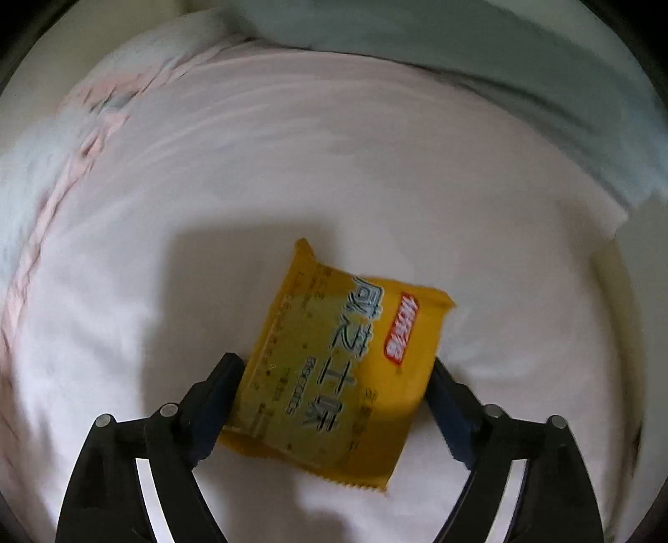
For this image, determine the depth of the pink bed at 292,176.
approximately 6.9 in
Depth of the spot at pixel 365,95 from the viewer?
approximately 9.5 in
How far from the spot at pixel 365,95 is the pink bed at 292,176?
approximately 7.1 in
